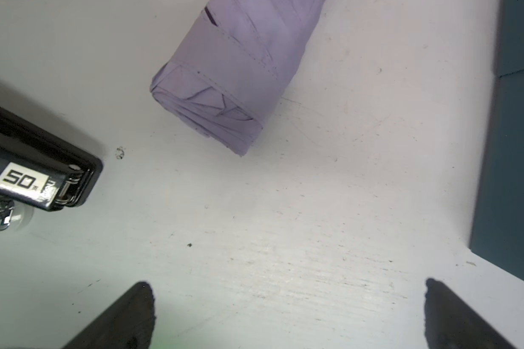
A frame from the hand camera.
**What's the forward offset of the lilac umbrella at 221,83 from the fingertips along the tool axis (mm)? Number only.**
107

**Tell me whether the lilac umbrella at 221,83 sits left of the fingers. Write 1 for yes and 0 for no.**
1

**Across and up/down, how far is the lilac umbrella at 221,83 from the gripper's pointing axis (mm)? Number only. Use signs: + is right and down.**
-44, -35

